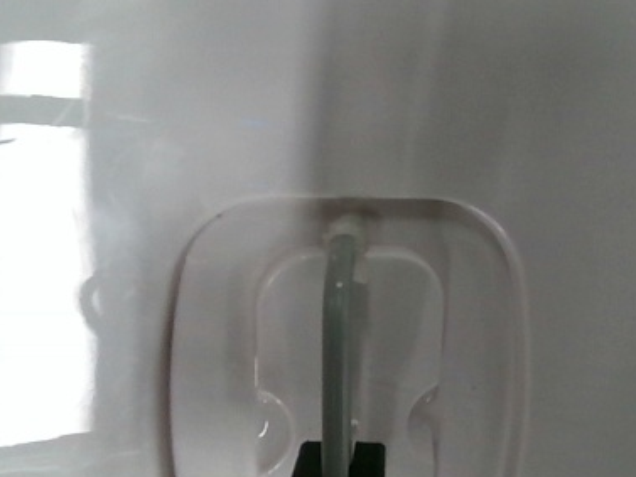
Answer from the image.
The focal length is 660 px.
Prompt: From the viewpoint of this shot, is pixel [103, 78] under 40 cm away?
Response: yep

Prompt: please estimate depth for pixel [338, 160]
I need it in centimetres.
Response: 20.0

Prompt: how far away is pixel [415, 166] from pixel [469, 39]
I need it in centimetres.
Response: 4.2

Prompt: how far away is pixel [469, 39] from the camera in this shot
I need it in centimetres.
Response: 19.4

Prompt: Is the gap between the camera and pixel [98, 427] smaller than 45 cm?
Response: yep

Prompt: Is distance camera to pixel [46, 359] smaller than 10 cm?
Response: nope

